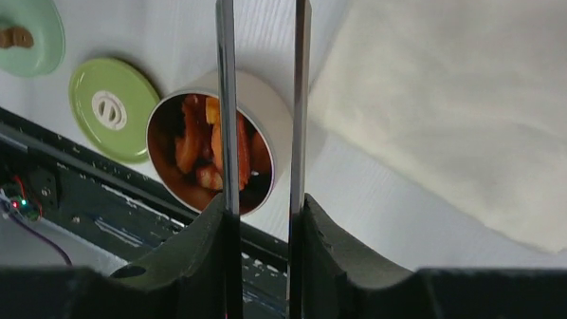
Reading the camera's view from left to right, is the gripper reached before the lid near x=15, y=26?
no
Should a hand pushing the lid toward the gripper rest on its left side, camera's view?
yes
